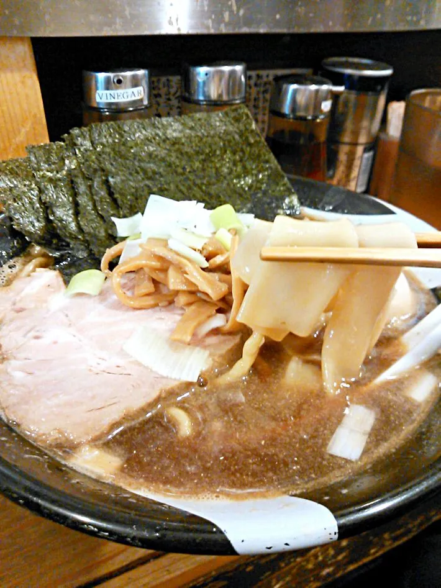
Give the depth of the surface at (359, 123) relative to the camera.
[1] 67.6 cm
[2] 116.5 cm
[1]
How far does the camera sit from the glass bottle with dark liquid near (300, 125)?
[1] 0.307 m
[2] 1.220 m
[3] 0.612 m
[3]
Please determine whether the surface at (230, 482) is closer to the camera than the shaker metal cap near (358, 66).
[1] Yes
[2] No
[1]
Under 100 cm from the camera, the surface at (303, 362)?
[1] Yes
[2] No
[1]
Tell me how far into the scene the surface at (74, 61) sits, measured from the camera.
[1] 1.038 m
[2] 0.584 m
[2]
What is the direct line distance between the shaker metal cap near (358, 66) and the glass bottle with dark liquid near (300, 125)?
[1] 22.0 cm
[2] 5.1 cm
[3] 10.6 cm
[3]
